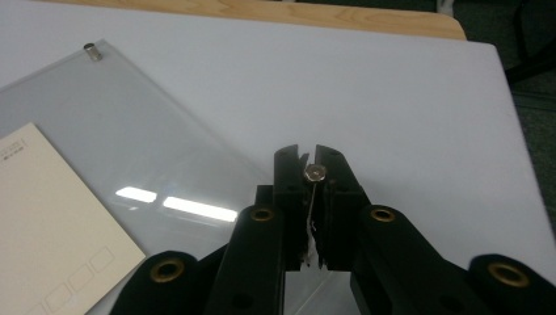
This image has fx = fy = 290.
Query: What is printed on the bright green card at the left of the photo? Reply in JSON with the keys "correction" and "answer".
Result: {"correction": "The card is cream, not bright green.", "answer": "A row of small empty boxes and a little text"}
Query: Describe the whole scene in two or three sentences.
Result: A black gripper with brass-coloured rivets reaches over a white tabletop, with a small round metal piece between its jaw tips. On the left, a transparent sheet with a metal stud at its corner lies on the table, along with a cream card printed with a row of small boxes. A strip of light wood runs along the far side of the table.
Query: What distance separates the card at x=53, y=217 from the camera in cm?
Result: Roughly 15.0 cm from the viewpoint.
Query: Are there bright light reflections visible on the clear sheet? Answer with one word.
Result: Yes
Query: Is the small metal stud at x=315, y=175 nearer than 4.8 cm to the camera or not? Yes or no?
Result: No.
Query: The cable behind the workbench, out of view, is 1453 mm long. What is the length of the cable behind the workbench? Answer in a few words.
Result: 1453 mm
